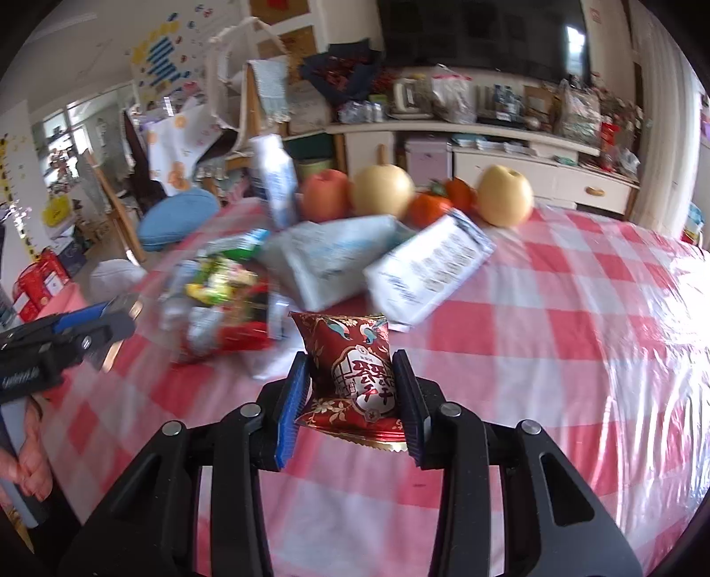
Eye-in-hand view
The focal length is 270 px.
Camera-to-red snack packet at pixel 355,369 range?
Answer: 101mm from the camera.
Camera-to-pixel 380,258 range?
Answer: 256mm from the camera.
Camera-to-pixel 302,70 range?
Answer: 1082mm from the camera.
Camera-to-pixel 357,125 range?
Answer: 1164mm from the camera.
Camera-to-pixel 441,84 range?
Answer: 931mm from the camera.
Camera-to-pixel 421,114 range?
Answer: 1100mm from the camera.
